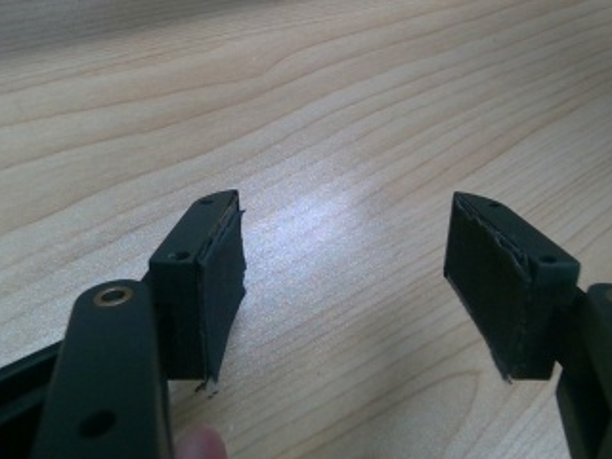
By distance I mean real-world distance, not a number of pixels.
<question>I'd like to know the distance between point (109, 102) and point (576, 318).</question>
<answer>13.6 cm</answer>
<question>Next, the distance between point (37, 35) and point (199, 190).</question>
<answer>7.5 cm</answer>
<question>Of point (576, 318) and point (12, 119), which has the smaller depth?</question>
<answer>Point (576, 318)</answer>
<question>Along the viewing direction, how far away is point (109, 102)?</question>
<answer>13.1 cm</answer>
